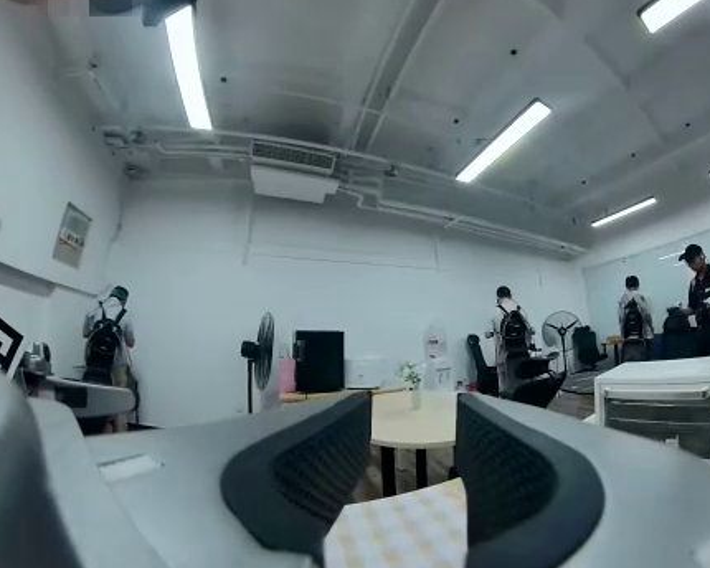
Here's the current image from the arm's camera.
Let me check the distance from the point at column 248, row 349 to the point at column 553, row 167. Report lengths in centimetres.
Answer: Approximately 496.3cm.
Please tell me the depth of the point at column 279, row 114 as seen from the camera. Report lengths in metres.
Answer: Close to 2.464m.
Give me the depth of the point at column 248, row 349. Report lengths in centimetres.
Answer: 231.4cm from the camera.
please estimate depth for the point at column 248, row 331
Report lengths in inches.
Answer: Close to 112.8in.
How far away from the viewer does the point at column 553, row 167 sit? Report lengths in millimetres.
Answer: It's about 3011mm away.
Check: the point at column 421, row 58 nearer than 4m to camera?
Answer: Yes
